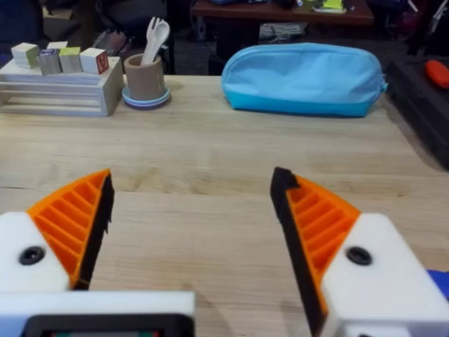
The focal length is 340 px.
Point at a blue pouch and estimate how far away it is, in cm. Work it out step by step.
Location: (307, 79)
Opposite edges: (223, 72), (385, 84)
Size in the image = sqrt((385 - 223)^2 + (84 - 72)^2) = 162 px
Actual size ≈ 24.1 cm
Distance = focal length * actual size / size in the image = 340 * 24.1 / 162 = 50.6 cm
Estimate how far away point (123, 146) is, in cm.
47.4
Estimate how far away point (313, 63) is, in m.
0.497
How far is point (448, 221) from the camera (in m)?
0.364
